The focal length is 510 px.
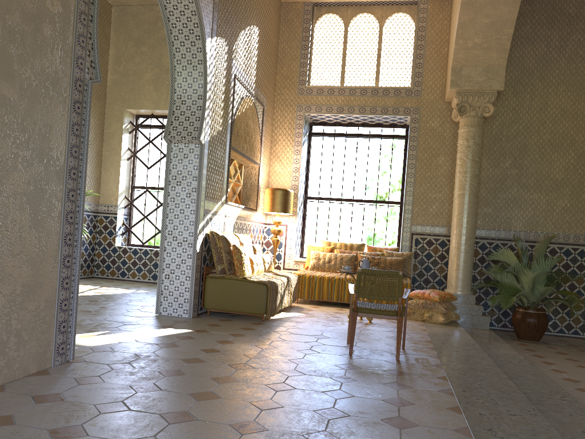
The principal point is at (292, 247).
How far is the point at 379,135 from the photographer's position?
14.3 meters

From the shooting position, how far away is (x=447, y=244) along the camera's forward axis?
1300cm

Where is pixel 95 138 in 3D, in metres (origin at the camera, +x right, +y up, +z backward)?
(-5.63, 3.11, -14.43)

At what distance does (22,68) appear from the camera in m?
4.61

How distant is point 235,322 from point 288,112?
277 inches

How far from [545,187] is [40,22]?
11.7 meters

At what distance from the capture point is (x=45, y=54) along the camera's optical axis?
193 inches

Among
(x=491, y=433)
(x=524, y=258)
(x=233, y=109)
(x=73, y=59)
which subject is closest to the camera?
(x=491, y=433)

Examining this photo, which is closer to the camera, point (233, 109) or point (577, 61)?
point (233, 109)

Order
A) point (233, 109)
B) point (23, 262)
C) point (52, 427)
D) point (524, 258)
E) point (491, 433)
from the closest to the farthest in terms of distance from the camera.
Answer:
point (52, 427)
point (491, 433)
point (23, 262)
point (233, 109)
point (524, 258)

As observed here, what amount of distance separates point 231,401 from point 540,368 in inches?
250

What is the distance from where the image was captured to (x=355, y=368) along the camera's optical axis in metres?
6.23

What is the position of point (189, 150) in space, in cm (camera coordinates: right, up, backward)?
(-184, 173, -902)

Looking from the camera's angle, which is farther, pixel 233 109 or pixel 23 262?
pixel 233 109

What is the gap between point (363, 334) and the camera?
8727mm

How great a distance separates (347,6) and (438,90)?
3432 mm

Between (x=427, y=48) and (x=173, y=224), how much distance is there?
837 centimetres

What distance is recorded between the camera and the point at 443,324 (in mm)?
10521

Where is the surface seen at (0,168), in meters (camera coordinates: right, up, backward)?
(-2.56, 0.69, -4.44)

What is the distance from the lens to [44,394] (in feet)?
14.7

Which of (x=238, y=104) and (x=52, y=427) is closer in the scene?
(x=52, y=427)

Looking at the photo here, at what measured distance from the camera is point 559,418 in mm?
5452

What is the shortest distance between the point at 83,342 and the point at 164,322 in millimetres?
1942
